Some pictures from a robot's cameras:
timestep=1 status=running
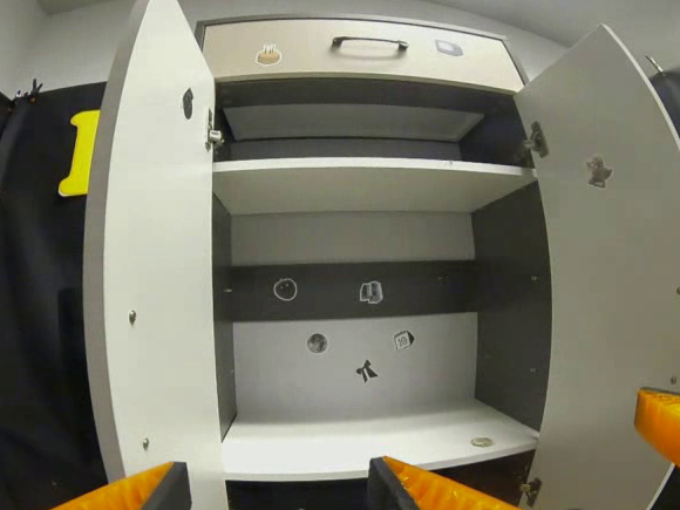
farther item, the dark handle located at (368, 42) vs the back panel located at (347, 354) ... the back panel
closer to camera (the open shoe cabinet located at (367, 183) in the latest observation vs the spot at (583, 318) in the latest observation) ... the spot at (583, 318) in the latest observation
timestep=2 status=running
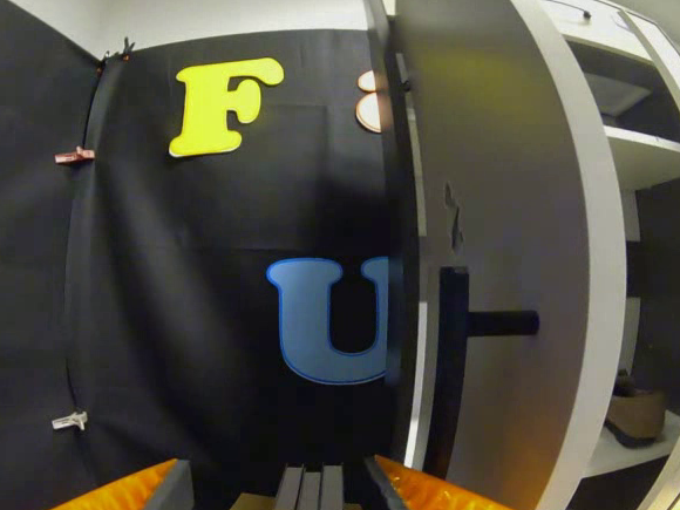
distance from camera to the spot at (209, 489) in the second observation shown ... 716 mm
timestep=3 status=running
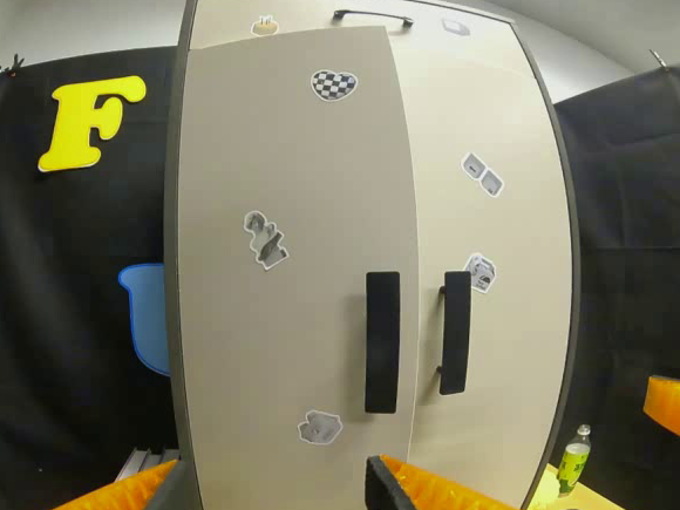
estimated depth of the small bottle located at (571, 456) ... 584 mm
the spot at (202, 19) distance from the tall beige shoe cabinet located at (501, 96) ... 426 mm
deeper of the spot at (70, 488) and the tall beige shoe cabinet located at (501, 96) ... the spot at (70, 488)
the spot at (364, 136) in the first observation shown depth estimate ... 741 mm
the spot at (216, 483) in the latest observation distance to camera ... 368 mm
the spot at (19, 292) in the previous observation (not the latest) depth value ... 527 mm
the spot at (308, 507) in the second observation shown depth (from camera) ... 423 mm
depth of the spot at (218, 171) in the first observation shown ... 469 mm
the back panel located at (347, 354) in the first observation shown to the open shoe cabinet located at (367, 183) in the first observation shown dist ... 369 mm
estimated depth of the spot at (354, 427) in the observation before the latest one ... 790 mm
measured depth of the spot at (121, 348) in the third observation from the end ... 192 mm
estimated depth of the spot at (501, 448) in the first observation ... 433 mm
